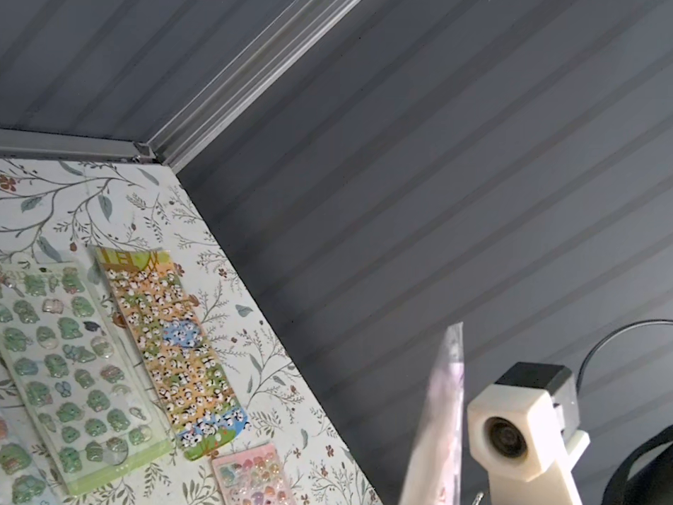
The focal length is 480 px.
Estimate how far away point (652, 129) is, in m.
0.549
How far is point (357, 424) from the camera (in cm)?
71.9
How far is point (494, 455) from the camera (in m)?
0.195
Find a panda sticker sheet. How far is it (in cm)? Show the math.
Location: (198, 397)
Endpoints: (134, 252), (220, 446)
Apparent size = sqrt((220 - 134)^2 + (446 - 252)^2) = 212 px
True size: about 21.8 cm
Distance = focal length * true size / apparent size = 480 * 21.8 / 212 = 49.4 cm
